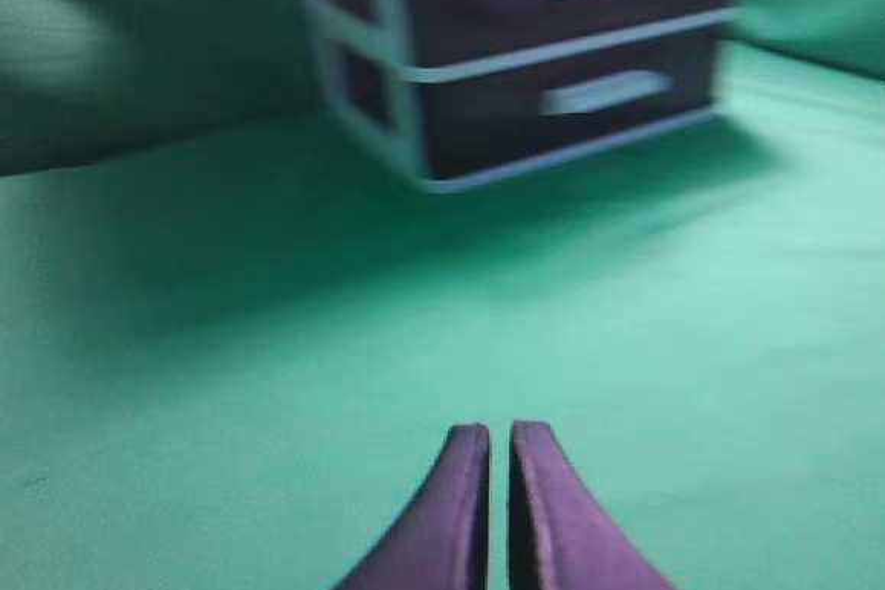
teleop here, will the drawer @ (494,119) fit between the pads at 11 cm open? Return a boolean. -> true
